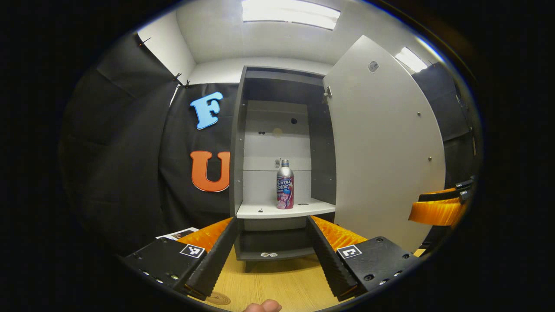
(1) What's the distance to the open cabinet door @ (x=383, y=147) from the camera position? Round it. Tell me briefly.
Solution: Seen from the camera, the open cabinet door @ (x=383, y=147) lies at a depth of 25 centimetres.
(2) What's the distance to the point at (x=312, y=232) from the camera position? Round it. Tell me briefly.
Solution: Seen from the camera, the point at (x=312, y=232) lies at a depth of 12 centimetres.
(3) What's the distance to the point at (x=372, y=79) from the camera position? Round it. Tell me briefly.
Solution: Seen from the camera, the point at (x=372, y=79) lies at a depth of 24 centimetres.
(4) What's the distance to the point at (x=302, y=92) from the camera position? Round it. Tell me briefly.
Solution: Seen from the camera, the point at (x=302, y=92) lies at a depth of 60 centimetres.
(5) What's the distance to the point at (x=333, y=144) from the camera position? Round it. Tell me briefly.
Solution: Seen from the camera, the point at (x=333, y=144) lies at a depth of 48 centimetres.
(6) What's the distance to the point at (x=270, y=141) from the camera position? Round it. Tell me briefly.
Solution: Seen from the camera, the point at (x=270, y=141) lies at a depth of 70 centimetres.
(7) How far into the scene is the point at (x=367, y=131), counting from the camera? Round it. Tell me briefly.
Solution: The camera sees the point at (x=367, y=131) at a depth of 30 centimetres.
